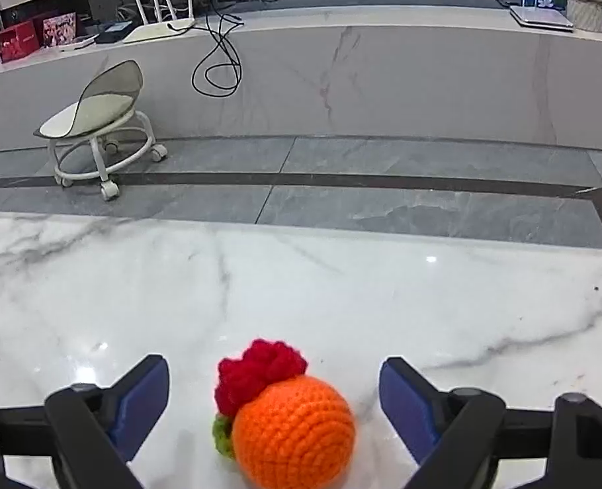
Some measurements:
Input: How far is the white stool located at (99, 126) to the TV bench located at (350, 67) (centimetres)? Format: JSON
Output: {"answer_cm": 64.7}
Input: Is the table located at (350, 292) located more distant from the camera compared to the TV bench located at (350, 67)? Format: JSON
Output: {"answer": false}
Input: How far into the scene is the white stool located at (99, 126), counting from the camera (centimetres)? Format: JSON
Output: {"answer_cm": 114.2}
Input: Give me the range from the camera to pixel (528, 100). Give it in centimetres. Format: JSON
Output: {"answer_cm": 113.6}
